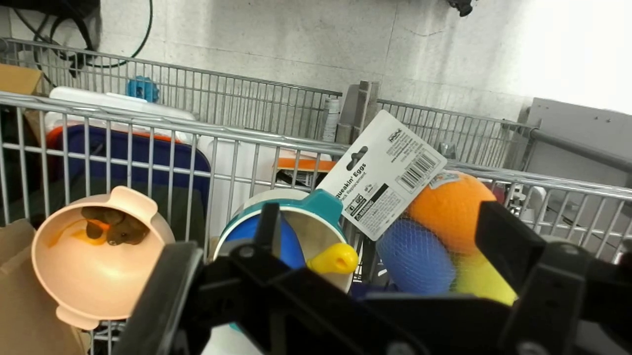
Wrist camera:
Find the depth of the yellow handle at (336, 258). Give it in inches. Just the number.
12.1

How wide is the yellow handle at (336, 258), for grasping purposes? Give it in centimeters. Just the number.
2.6

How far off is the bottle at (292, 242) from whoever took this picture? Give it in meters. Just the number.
0.322

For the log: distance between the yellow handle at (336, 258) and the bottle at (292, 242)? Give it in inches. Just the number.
1.7

